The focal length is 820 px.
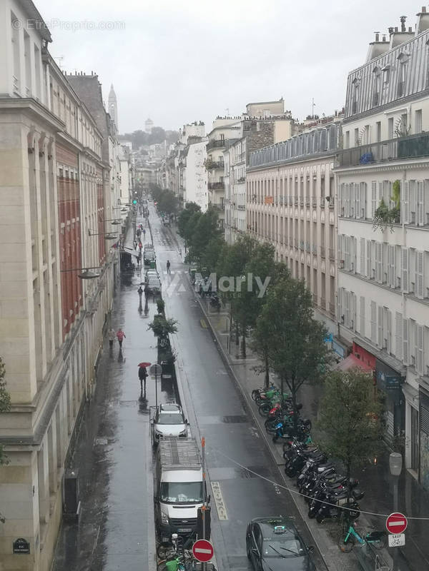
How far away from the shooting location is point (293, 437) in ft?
106

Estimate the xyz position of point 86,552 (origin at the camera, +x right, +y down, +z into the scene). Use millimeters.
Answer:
(-3545, 7437, 22734)

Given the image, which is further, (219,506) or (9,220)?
(219,506)

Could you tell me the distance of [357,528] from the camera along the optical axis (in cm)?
2403

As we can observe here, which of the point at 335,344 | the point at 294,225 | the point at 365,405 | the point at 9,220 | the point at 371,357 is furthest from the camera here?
the point at 294,225

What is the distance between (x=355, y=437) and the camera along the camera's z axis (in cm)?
2405

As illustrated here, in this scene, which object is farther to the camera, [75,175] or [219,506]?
[75,175]

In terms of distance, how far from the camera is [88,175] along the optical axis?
156 ft

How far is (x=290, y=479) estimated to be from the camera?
2875 cm

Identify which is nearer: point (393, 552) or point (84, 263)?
point (393, 552)

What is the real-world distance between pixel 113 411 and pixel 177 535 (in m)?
15.9

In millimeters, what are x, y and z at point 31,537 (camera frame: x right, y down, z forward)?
(-4303, 5913, 19203)

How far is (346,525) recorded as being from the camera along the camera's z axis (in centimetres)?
2359

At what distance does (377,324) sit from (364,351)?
2.24 m

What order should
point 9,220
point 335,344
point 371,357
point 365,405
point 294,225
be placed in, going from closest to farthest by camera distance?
point 9,220 → point 365,405 → point 371,357 → point 335,344 → point 294,225

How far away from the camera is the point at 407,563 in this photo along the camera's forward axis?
21938 millimetres

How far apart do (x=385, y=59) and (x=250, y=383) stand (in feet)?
59.6

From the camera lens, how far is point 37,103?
1939 centimetres

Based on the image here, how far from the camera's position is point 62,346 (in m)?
28.0

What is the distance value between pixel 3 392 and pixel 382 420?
14674 millimetres

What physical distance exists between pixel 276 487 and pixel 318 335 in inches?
324

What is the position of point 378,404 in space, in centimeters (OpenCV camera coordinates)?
(489, 355, 2441)

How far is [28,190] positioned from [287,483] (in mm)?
14612
